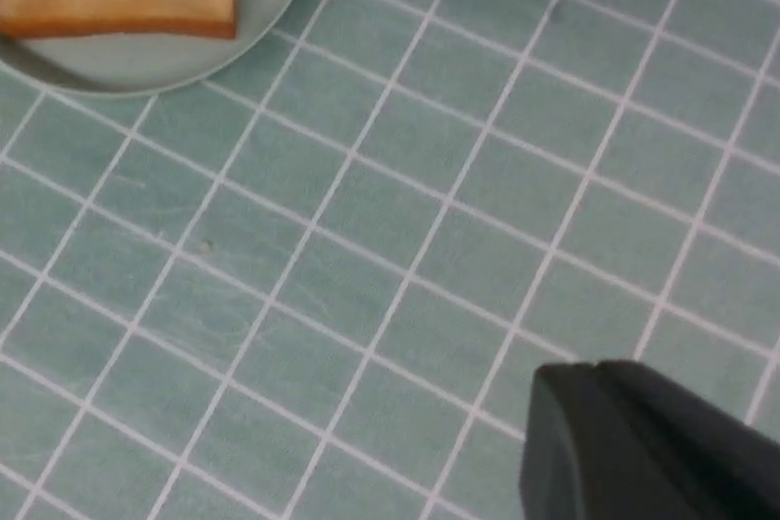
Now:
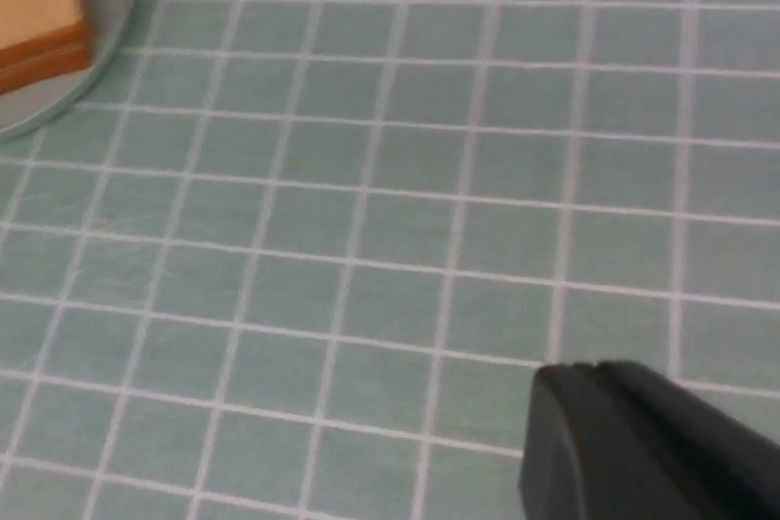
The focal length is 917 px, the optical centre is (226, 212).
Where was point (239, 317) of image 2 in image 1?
[331, 428]
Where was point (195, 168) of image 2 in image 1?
[321, 220]
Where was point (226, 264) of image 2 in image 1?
[331, 355]
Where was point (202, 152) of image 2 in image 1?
[334, 202]
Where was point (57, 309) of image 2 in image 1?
[125, 332]
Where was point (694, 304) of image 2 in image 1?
out of view
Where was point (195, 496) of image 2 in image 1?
out of view
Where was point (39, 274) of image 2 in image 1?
[113, 280]
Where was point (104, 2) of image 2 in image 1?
out of view
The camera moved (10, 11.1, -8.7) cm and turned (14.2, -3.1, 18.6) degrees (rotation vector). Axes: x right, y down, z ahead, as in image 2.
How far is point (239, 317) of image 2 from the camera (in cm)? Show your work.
Same point in image 1: (331, 428)
Lens distortion: small
Corrected for the turn = (331, 428) rotated by (-14.2, 3.1, -18.6) degrees = (502, 628)
Shift in y = 628 - 317 = 311 px
Pixels from centre = 628 - 212 = 416 px
Depth = (focal length × move down - pixels from centre × move ahead) / shift = (917 × 11.1 - 416 × (-8.7)) / 311 = (10178.7 - (-3619.2)) / 311 = 13797.9 / 311 = 44.4 cm
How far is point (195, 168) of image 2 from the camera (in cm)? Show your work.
Same point in image 1: (321, 220)
Lens distortion: small
Corrected for the turn = (321, 220) rotated by (-14.2, 3.1, -18.6) degrees = (409, 409)
Shift in y = 409 - 168 = 241 px
Pixels from centre = 409 - 212 = 197 px
Depth = (focal length × move down - pixels from centre × move ahead) / shift = (917 × 11.1 - 197 × (-8.7)) / 241 = (10178.7 - (-1713.9)) / 241 = 11892.6 / 241 = 49.3 cm
